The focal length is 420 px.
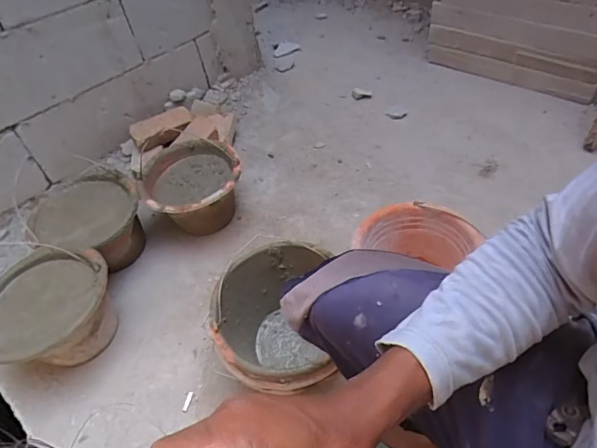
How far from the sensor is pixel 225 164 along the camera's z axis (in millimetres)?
1115

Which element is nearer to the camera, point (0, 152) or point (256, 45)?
point (0, 152)

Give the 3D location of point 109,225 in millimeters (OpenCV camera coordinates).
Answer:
(-422, 4, 1001)

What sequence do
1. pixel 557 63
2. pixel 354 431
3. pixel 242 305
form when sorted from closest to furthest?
pixel 354 431
pixel 242 305
pixel 557 63

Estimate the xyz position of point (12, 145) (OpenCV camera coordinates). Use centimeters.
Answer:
(-74.3, -20.6, 118.6)

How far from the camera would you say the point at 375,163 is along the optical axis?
4.128ft

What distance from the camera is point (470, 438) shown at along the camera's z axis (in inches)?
15.11

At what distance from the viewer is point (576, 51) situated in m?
1.259

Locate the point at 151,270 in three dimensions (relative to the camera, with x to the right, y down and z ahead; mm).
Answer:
(-358, 114, 1086)

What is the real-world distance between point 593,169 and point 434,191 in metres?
0.893

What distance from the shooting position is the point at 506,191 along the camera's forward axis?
1.153m

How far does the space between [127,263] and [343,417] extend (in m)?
0.930

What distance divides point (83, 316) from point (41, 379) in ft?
0.686

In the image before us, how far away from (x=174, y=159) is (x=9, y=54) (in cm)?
44.4

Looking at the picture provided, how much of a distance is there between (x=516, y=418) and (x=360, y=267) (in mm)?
201

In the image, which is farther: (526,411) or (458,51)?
(458,51)

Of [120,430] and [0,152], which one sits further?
[0,152]

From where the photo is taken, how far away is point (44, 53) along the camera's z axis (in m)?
1.158

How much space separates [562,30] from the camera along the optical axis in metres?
1.225

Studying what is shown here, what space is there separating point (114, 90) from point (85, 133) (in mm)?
155

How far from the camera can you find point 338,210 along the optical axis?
1.142m

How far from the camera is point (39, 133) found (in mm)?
1221

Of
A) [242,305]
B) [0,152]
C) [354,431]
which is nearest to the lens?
[354,431]
